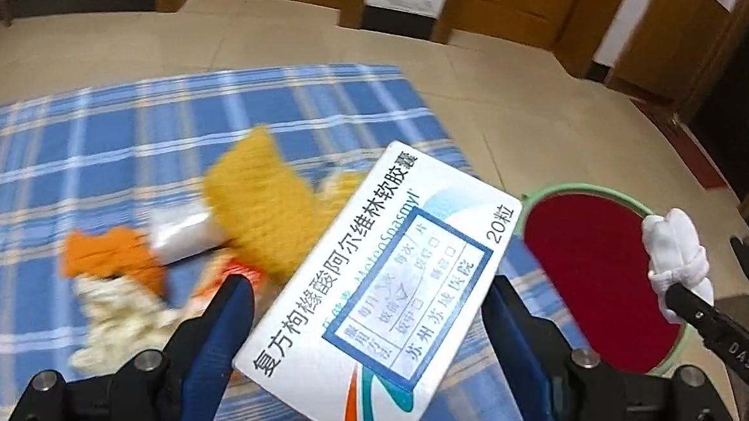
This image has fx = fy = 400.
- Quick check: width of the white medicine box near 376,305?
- 4.6 centimeters, roughly.
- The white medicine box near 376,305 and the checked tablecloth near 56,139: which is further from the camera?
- The checked tablecloth is more distant.
